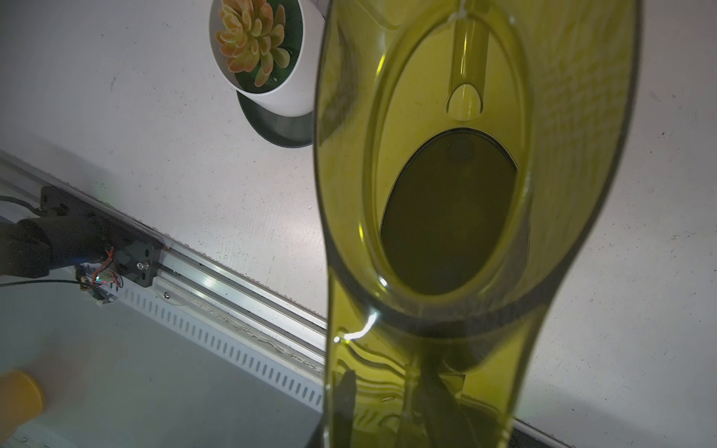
The spot at pixel column 83, row 380 or the spot at pixel column 91, row 92: which one is nearer the camera? -> The spot at pixel column 91, row 92.
What's the length of the vector from the spot at pixel column 119, row 105 to the spot at pixel column 91, row 184? -> About 11.6 centimeters.
Distance from camera to the spot at pixel column 91, row 184: does it exceed 15 centimeters? (Y/N) -> Y.
How far are the spot at pixel column 91, row 92 and the spot at pixel column 83, row 380 from each other? -> About 42.7 centimeters.
Work out how far the spot at pixel column 638, row 225 is from the camera's viewpoint. -> About 25.0 centimeters.
In terms of depth, which comes first from the camera: the spot at pixel column 126, row 357 or the spot at pixel column 119, row 105? -> The spot at pixel column 119, row 105.
What's the camera depth reading for the spot at pixel column 262, row 91? -> About 21.8 centimeters.
I'm wondering how far the spot at pixel column 262, row 91 is from the spot at pixel column 638, row 225. -> About 37.9 centimeters.
